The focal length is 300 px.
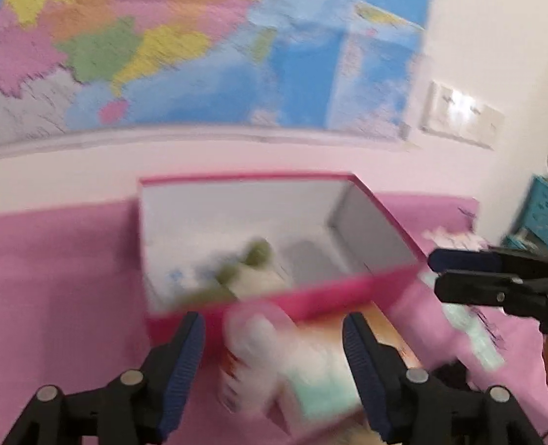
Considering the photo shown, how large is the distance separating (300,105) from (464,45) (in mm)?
320

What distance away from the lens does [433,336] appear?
1.040ft

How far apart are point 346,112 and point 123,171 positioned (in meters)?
0.305

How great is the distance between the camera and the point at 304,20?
0.979 feet

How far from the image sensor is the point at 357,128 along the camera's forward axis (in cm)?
41.0

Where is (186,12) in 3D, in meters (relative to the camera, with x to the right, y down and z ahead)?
(-0.093, -0.228, 0.258)

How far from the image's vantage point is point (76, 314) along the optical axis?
0.267 metres

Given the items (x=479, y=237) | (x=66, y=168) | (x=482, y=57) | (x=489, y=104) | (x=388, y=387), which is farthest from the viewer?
(x=479, y=237)

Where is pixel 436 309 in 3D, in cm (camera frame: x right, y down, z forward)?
(22.0, 11.4, 35.3)

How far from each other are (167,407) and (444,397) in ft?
0.244

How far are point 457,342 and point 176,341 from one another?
36.2cm

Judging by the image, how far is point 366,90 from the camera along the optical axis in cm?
37.8

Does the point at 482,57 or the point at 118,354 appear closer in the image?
the point at 118,354

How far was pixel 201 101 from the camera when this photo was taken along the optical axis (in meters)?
0.325

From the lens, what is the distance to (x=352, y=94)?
0.376 meters

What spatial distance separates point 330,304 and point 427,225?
39.2 cm

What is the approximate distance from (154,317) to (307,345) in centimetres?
12.4

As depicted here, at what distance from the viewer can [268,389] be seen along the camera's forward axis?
0.190m

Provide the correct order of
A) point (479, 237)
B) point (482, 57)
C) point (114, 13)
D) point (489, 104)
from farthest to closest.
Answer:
point (479, 237), point (489, 104), point (482, 57), point (114, 13)

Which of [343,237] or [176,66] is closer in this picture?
[176,66]

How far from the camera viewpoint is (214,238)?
15.19 inches

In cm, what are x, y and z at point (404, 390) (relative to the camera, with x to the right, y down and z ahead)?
(3.6, 4.6, 6.8)
